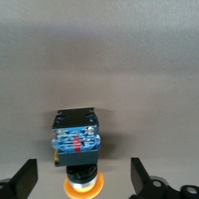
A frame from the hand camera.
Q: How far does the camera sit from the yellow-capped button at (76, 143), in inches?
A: 4.8
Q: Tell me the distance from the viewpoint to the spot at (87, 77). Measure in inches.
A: 5.1
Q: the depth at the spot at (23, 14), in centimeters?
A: 10.5
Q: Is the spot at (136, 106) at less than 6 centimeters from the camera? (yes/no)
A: No
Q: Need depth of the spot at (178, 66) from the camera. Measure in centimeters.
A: 13.2
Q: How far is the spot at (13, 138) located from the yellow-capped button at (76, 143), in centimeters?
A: 6.7
